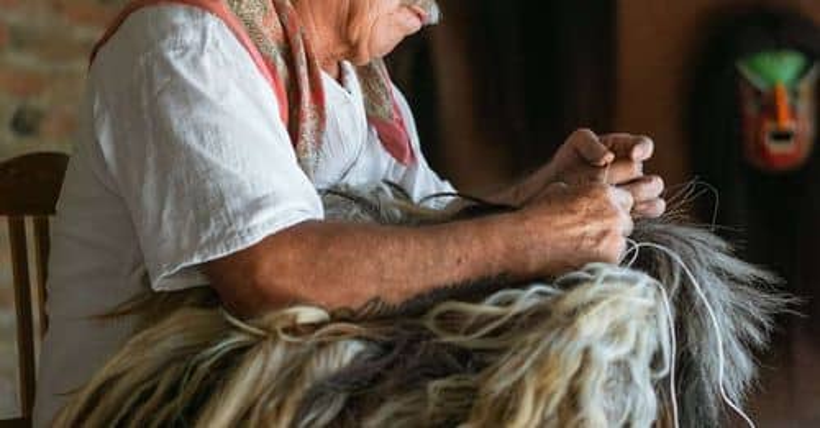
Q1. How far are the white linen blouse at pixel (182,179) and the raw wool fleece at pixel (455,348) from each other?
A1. 0.27 m

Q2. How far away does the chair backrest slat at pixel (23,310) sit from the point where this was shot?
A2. 1.93 m

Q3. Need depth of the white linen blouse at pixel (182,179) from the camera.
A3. 1.48 m

